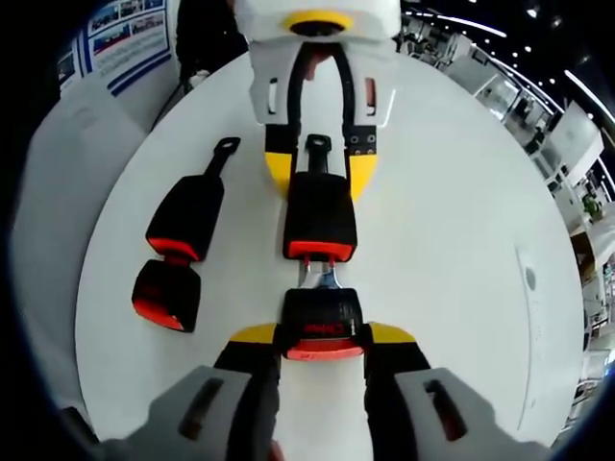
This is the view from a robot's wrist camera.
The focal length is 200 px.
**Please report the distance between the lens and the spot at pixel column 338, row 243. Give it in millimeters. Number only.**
134

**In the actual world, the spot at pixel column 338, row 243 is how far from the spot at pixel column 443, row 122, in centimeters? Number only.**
40.4

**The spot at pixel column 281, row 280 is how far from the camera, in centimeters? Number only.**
14.5

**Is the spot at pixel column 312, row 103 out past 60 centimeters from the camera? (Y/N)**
N

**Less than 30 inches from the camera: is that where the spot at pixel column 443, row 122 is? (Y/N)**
Y

